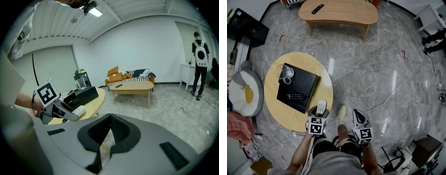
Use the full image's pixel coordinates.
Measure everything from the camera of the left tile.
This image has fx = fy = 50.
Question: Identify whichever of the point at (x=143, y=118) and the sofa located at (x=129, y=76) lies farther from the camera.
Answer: sofa located at (x=129, y=76)

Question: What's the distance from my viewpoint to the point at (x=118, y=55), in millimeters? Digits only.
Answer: 2004

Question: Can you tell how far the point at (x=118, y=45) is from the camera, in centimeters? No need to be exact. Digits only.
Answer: 180

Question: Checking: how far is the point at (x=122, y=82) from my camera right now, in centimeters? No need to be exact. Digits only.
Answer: 143

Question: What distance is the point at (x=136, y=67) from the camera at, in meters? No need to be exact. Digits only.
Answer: 1.86

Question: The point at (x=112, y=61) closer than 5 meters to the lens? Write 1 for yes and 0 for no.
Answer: 1

